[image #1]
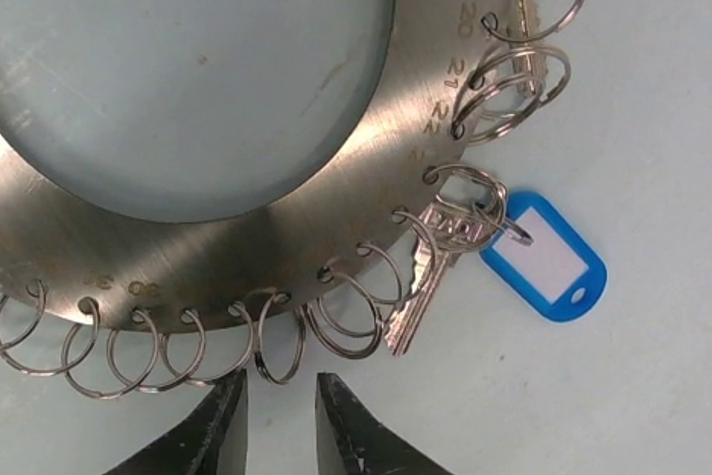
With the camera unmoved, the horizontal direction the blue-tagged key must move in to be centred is left.
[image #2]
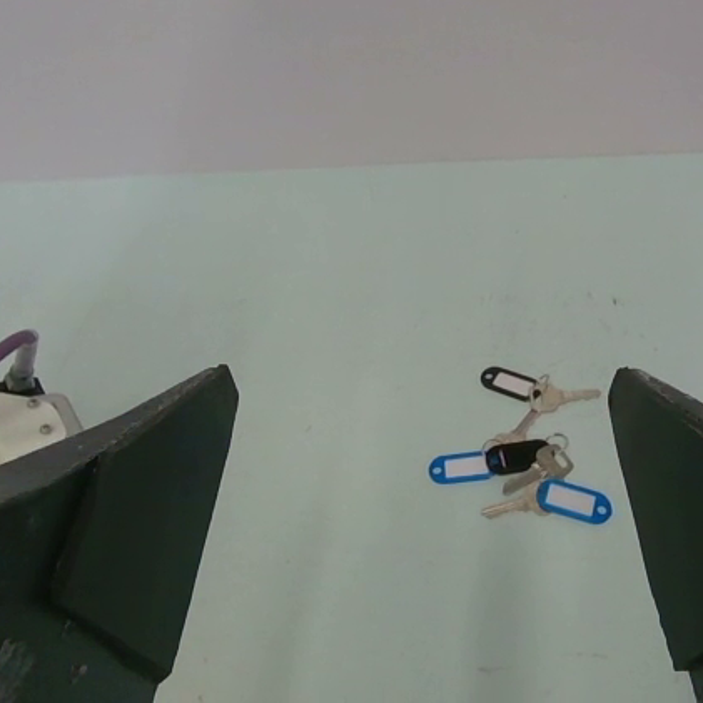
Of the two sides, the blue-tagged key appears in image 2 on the right.
